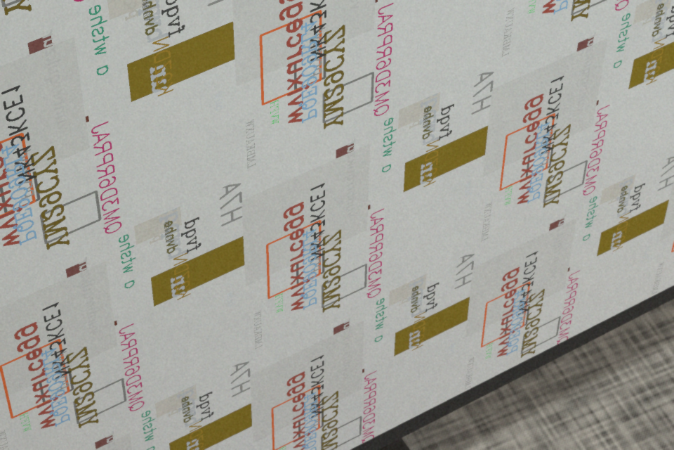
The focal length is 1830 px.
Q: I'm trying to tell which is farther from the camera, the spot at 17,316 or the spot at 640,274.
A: the spot at 640,274
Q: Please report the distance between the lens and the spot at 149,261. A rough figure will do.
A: 53 cm
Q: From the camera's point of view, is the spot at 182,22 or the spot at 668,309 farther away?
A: the spot at 668,309
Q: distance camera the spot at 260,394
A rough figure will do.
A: 61 cm
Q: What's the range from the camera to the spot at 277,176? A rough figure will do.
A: 53 cm
